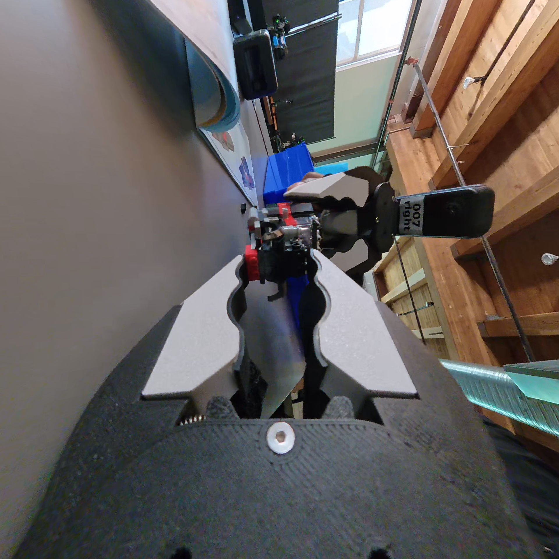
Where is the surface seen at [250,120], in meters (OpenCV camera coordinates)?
(-0.053, -0.293, 0.432)

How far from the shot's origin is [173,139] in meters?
0.136

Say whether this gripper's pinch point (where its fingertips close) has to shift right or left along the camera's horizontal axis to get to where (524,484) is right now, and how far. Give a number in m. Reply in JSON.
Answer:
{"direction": "right", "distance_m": 0.241}

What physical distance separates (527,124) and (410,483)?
4.023 m

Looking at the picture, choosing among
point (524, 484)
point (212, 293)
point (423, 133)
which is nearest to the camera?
point (212, 293)

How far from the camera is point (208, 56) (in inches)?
4.96

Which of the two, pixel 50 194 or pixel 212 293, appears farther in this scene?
pixel 212 293

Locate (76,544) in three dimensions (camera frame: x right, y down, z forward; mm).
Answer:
(-33, 43, 38)

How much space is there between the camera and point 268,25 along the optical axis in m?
2.829

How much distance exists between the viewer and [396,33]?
3.382 meters

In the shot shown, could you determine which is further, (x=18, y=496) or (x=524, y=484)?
(x=524, y=484)

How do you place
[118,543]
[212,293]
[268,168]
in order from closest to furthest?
[118,543], [212,293], [268,168]

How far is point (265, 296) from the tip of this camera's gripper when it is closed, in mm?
175

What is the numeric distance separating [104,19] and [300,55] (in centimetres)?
446.5

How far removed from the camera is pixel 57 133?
0.069 metres

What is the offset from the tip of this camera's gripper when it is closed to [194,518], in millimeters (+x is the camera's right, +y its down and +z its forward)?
(-15, 57, -112)

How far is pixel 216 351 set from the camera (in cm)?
7.4

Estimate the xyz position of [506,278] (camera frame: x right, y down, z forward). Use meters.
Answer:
(3.021, -0.014, 3.126)

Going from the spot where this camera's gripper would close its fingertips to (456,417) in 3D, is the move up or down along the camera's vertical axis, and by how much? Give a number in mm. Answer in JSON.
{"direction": "down", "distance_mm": 50}

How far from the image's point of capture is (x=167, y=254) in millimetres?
113

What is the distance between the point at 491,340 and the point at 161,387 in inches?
181.18

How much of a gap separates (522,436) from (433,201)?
4576 millimetres

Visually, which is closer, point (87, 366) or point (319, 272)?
point (87, 366)

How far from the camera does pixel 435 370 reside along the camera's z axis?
68mm

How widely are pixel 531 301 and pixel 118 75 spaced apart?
4.156 meters

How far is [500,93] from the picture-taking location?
2.460m

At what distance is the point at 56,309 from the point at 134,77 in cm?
11.3
